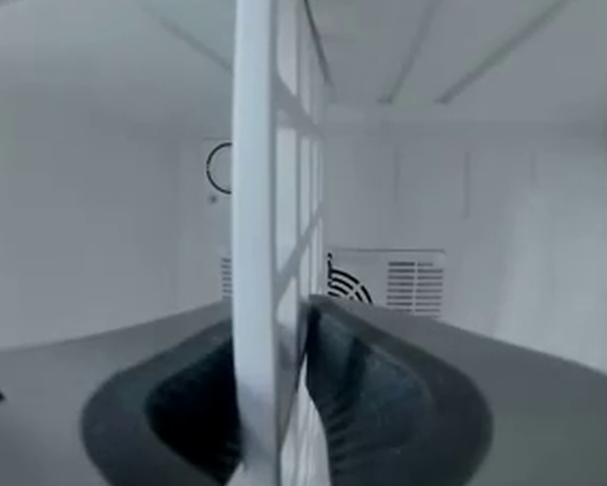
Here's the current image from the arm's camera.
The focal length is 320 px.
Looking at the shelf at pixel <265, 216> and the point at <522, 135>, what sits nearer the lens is the shelf at pixel <265, 216>.
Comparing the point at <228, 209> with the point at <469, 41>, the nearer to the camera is the point at <469, 41>.
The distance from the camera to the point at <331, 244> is 27.3 centimeters.
